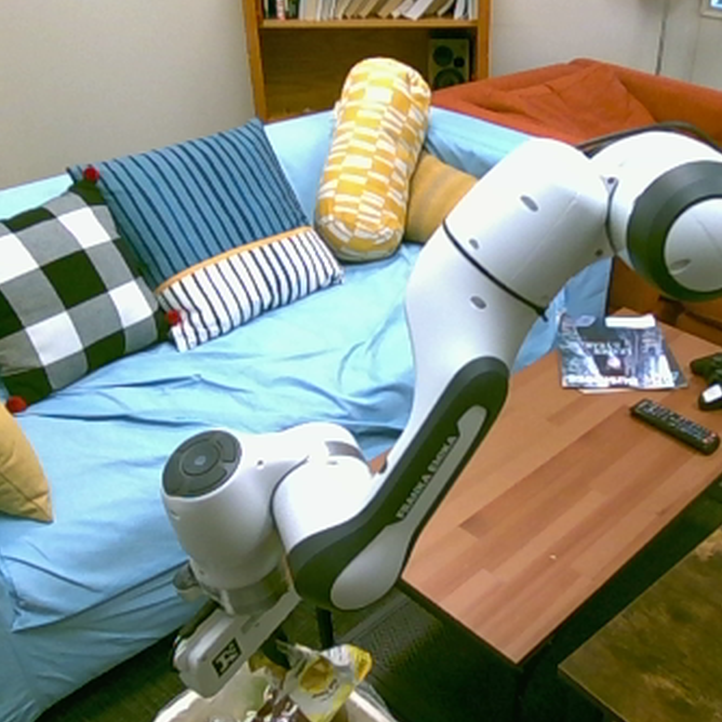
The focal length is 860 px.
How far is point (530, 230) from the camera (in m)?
0.649
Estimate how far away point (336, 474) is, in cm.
73.5
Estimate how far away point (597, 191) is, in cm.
65.4
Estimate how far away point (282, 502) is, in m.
0.738
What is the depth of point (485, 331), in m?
0.671
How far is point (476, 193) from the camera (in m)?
0.674
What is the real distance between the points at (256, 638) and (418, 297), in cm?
39.8
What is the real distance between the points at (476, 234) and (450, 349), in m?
0.090
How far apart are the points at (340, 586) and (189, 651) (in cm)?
19.4
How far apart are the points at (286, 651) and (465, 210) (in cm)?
53.0
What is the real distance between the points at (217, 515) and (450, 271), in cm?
27.5
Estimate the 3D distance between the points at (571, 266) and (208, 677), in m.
0.506
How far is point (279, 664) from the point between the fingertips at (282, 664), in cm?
2.6
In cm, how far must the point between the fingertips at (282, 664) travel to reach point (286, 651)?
3.3
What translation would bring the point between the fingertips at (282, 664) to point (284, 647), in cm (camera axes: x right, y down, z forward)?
0.9, -2.8, -3.1
